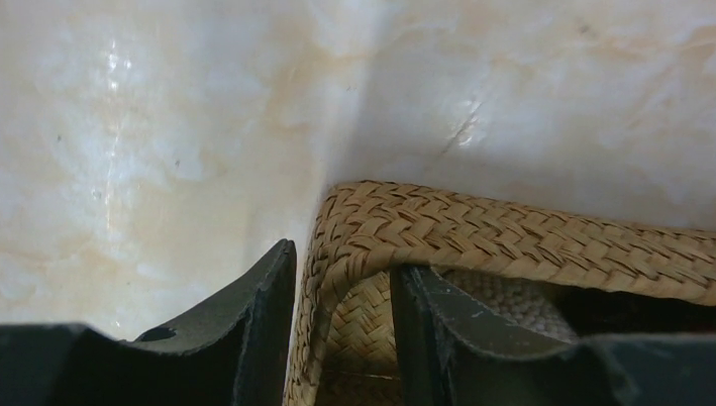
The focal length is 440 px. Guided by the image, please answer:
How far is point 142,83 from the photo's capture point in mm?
148

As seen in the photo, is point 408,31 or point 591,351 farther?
point 408,31

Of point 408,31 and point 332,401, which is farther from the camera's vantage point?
point 332,401

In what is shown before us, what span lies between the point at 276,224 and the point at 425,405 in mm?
106

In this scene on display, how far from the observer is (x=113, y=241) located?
17.3 centimetres

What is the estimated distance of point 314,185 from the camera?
17.1 centimetres

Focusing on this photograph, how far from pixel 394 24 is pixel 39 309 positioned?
188mm

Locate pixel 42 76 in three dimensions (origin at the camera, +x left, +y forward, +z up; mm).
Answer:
(109, 144, 44)

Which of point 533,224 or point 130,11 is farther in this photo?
point 533,224

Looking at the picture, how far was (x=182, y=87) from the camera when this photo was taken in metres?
0.15

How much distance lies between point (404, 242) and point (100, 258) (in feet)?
0.42

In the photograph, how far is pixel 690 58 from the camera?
16.4 centimetres

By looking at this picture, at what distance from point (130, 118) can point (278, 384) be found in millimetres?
108

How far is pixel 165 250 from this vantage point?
6.97 inches

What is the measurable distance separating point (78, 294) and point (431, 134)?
0.532 ft

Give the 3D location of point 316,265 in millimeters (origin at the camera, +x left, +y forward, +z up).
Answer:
(14, 142, -20)

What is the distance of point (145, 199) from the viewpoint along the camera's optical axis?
167 millimetres

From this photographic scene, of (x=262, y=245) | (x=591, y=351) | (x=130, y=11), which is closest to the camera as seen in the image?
(x=591, y=351)

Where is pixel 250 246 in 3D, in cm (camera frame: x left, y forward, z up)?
(4.5, 18.0, -1.8)

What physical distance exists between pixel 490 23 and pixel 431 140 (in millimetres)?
46

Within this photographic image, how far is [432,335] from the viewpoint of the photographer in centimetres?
8.1

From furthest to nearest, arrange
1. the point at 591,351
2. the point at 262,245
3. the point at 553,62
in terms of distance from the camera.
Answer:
the point at 262,245 → the point at 553,62 → the point at 591,351

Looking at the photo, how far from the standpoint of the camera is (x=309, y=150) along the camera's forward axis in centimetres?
16.5
